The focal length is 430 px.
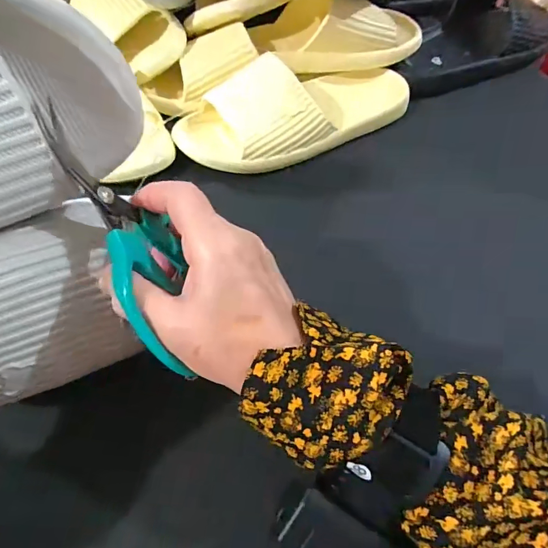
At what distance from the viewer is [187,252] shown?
8.26 inches

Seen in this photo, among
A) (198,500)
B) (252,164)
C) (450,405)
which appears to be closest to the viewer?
(450,405)

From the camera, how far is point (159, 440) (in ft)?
0.869

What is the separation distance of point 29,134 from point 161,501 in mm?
210

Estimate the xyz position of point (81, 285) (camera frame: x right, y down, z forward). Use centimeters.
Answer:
(-10.5, 0.6, 23.6)

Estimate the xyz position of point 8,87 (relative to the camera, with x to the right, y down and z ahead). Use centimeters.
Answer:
(-11.8, -8.3, 19.1)

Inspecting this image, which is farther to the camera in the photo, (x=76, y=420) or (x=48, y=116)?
(x=76, y=420)

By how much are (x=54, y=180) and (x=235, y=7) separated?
342 mm

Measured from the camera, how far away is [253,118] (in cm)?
40.6

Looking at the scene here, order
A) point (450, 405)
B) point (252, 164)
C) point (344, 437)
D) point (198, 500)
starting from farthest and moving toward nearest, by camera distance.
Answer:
1. point (252, 164)
2. point (198, 500)
3. point (450, 405)
4. point (344, 437)

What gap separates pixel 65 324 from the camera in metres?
0.237

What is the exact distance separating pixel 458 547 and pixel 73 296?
0.221 metres

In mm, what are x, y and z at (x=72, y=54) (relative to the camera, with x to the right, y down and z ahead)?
(-100, -109, 214)

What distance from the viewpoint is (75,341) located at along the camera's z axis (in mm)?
243

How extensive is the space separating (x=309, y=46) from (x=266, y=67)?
73 millimetres

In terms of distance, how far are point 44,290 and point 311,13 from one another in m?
0.436

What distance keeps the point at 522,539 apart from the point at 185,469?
176 millimetres

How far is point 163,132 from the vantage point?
417mm

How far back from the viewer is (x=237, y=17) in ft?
1.498

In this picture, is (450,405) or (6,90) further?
(450,405)

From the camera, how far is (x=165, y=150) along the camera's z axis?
15.99 inches

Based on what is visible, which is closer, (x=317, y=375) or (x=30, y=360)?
(x=317, y=375)

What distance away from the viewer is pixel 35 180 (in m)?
0.207
